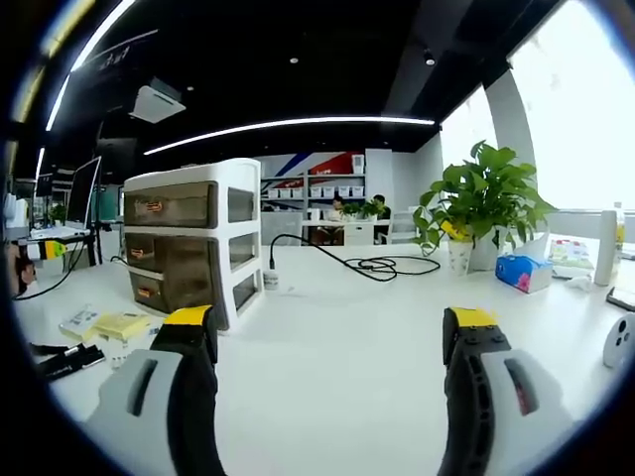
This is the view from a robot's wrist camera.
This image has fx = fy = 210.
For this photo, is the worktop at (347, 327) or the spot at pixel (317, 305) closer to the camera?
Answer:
worktop at (347, 327)
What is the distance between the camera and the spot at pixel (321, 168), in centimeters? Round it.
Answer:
505
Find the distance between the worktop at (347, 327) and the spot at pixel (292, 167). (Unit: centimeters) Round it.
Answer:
515
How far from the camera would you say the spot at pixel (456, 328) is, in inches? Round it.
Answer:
3
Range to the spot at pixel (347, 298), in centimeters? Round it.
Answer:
38
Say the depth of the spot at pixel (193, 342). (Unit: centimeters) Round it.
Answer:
7
